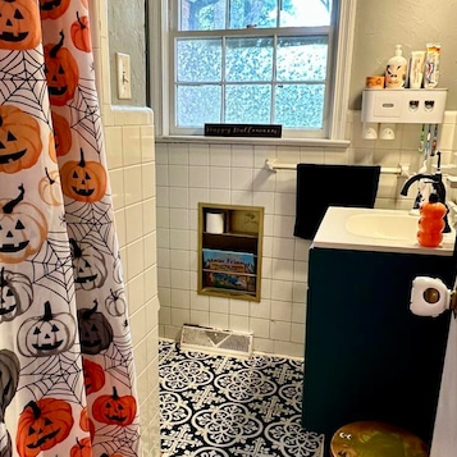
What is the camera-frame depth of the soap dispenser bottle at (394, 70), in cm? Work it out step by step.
Edge pixels: (398, 45), (395, 90)
Physical span across the view ≈ 19.3 cm
Apparent span = sqrt((398 - 395)^2 + (90 - 45)^2) = 45 px
Focal length ≈ 460 px
Depth = focal length * physical span / apparent span = 460 * 19.3 / 45 = 197.3 cm
